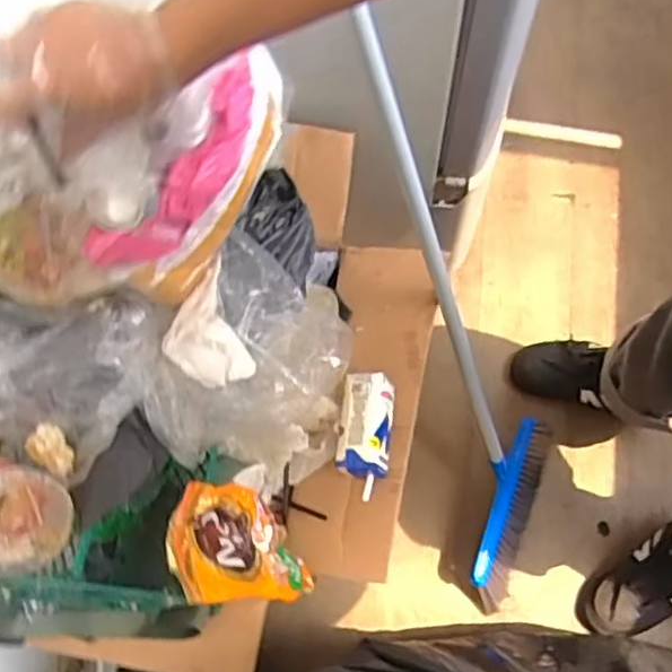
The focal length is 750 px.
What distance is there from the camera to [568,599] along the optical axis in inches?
42.81

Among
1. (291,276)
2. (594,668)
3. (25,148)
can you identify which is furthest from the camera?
(594,668)

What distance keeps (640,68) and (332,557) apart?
3.531ft

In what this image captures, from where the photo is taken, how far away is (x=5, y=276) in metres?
0.629

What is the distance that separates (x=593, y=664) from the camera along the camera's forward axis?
0.856 meters

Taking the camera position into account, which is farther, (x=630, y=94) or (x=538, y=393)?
(x=630, y=94)

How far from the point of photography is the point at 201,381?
0.655 metres

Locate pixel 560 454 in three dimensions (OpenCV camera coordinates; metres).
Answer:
(0.364, 0.193, 1.179)

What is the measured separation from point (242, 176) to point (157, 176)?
0.251 feet

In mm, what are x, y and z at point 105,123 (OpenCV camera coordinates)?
(-155, -141, 537)

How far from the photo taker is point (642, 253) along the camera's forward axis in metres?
1.307

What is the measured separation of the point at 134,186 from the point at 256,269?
0.163m

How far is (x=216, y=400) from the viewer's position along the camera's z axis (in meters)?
0.671

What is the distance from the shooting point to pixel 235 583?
65.6 centimetres

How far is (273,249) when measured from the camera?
74.5cm

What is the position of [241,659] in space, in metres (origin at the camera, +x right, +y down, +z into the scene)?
(-0.102, 0.348, 0.771)

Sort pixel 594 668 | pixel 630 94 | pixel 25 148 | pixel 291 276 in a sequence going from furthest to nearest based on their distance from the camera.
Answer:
pixel 630 94 → pixel 594 668 → pixel 291 276 → pixel 25 148

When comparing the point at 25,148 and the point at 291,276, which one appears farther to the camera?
the point at 291,276

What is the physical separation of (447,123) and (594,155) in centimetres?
55.4

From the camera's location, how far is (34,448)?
0.683 m

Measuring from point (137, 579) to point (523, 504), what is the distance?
0.604m

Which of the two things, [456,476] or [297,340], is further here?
[456,476]

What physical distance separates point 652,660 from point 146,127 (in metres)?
0.859
